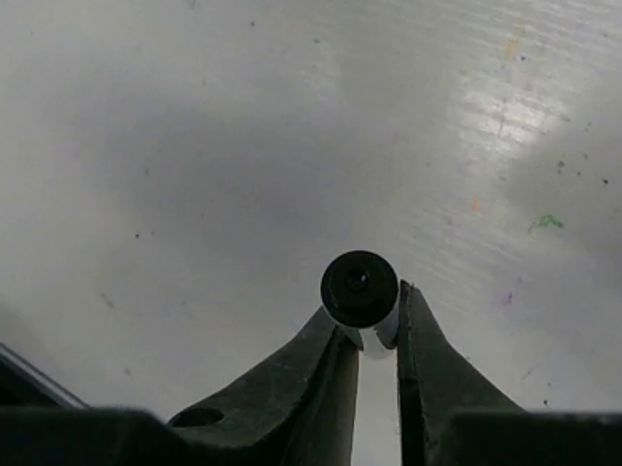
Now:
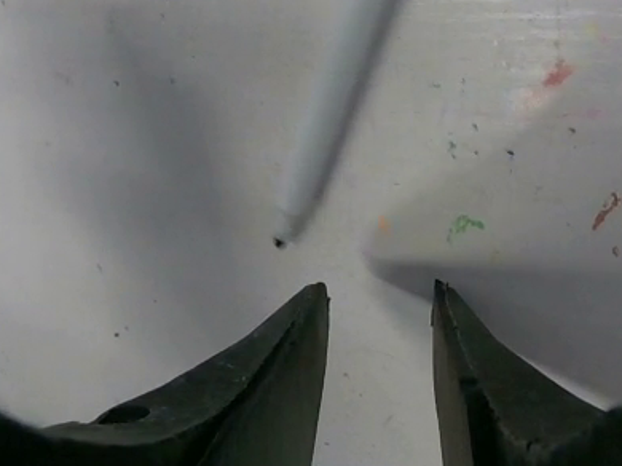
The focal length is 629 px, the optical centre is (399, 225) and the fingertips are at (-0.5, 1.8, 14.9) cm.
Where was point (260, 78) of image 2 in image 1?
[410, 67]
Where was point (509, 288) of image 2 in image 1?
[566, 274]
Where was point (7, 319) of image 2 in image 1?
out of view
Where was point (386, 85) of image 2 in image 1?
[526, 107]
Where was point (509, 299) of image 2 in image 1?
[563, 282]
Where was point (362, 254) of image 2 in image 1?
[446, 222]
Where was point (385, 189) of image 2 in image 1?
[489, 179]
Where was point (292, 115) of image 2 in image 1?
[428, 103]
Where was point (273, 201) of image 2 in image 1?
[378, 161]
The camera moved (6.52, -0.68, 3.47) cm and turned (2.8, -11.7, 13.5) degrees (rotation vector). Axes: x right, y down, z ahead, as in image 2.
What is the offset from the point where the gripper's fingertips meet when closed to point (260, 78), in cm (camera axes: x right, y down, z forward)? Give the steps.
Same point in image 1: (410, 67)
Lens distortion: small
Without the rotation = (410, 67) rotated by (-2.8, 11.7, -13.5) degrees = (504, 83)
Shift in x = 504 - 260 = 244 px
Pixels from centre = 504 - 399 = 105 px
Depth = (focal length * move right - pixels from centre * move ahead) / shift = (629 * 6.52 - 105 * 3.47) / 244 = (4101.08 - 364.35) / 244 = 3736.73 / 244 = 15.3 cm
Right of the camera = (x - centre x) * depth / focal length = (260 - 399) * 15.3 / 629 = -3.4 cm
Down from the camera = (y - centre y) * depth / focal length = (78 - 225) * 15.3 / 629 = -3.6 cm
From the fingertips = (right, down, depth) - fingertips = (-3.4, -3.6, 15.3) - (-0.5, 1.8, 14.9) = (-2.9, -5.4, 0.4) cm
Between the fingers? no
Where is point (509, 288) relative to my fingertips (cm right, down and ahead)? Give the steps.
Same point in image 1: (566, 274)
Lens distortion: small
Without the rotation = (566, 274) rotated by (-2.8, 11.7, -13.5) degrees = (725, 250)
Shift in x = 725 - 509 = 216 px
Pixels from centre = 725 - 399 = 326 px
Depth = (focal length * move right - pixels from centre * move ahead) / shift = (629 * 6.52 - 326 * 3.47) / 216 = (4101.08 - 1131.22) / 216 = 2969.86 / 216 = 13.7 cm
Right of the camera = (x - centre x) * depth / focal length = (509 - 399) * 13.7 / 629 = 2.4 cm
Down from the camera = (y - centre y) * depth / focal length = (288 - 225) * 13.7 / 629 = 1.4 cm
From the fingertips = (right, down, depth) - fingertips = (2.4, 1.4, 13.7) - (-0.5, 1.8, 14.9) = (2.9, -0.4, -1.2) cm
Between the fingers? maybe
